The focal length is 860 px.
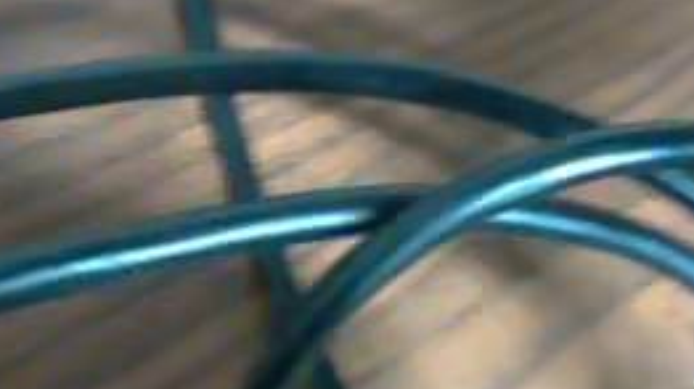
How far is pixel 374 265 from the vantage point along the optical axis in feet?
0.278

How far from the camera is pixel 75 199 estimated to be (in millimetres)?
126

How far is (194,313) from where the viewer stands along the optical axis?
12.8 cm

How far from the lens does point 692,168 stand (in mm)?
89

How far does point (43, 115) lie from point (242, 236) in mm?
55

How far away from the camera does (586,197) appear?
16.5 centimetres

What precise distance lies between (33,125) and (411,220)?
68mm

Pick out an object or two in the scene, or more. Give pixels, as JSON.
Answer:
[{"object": "black cables", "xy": [425, 213]}]

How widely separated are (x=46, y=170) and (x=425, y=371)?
0.216 ft

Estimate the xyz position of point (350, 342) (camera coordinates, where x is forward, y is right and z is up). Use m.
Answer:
(0.136, 0.001, -0.024)

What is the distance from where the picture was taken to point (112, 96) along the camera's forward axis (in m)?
0.129

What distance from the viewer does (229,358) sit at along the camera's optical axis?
0.128 meters

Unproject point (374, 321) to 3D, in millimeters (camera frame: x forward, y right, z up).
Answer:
(139, 5, -21)

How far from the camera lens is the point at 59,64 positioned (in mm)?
131

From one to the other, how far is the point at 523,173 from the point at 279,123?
0.219 feet
